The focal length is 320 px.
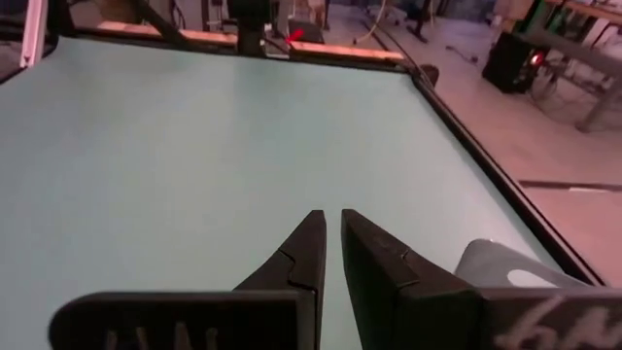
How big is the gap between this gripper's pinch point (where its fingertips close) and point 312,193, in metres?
0.271

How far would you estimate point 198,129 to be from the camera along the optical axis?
1.488 ft

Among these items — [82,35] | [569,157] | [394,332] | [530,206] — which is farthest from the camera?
[569,157]

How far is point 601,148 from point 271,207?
3.039 meters

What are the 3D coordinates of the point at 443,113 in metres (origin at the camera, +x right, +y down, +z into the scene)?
(0.253, -0.112, 0.587)

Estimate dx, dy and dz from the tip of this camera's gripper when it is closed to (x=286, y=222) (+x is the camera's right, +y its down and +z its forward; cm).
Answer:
(-3.5, 3.4, 23.1)

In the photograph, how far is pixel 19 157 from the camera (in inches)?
14.20

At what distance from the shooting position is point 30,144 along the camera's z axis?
0.381 meters

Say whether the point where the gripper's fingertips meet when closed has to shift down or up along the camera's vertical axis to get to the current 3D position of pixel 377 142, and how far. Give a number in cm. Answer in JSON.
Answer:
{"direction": "up", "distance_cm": 6.6}

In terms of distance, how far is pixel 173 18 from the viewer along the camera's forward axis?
1.613m

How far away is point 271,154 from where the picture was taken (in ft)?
1.413

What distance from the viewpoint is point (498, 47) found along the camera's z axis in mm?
3206

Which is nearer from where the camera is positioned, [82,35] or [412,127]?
[412,127]

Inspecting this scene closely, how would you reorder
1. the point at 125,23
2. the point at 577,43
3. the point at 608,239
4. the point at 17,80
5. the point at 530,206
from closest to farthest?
1. the point at 530,206
2. the point at 17,80
3. the point at 125,23
4. the point at 608,239
5. the point at 577,43

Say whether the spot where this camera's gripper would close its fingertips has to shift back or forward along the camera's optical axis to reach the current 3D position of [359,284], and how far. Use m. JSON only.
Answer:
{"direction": "back", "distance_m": 0.026}

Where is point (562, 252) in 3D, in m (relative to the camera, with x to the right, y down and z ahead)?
(0.278, 0.087, 0.342)

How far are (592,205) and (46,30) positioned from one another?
2442mm

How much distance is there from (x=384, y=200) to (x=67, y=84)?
0.531 meters

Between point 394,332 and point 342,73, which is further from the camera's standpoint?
point 342,73

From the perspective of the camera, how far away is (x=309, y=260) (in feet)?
0.226

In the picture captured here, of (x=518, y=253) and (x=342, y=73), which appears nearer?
(x=518, y=253)

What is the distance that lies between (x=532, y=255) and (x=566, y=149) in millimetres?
2552

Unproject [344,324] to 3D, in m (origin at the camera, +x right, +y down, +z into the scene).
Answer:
(0.030, 0.125, 0.260)

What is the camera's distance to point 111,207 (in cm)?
32.3

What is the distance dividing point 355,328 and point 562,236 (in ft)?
0.917

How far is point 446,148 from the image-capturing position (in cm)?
50.7

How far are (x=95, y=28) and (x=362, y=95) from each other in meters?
0.585
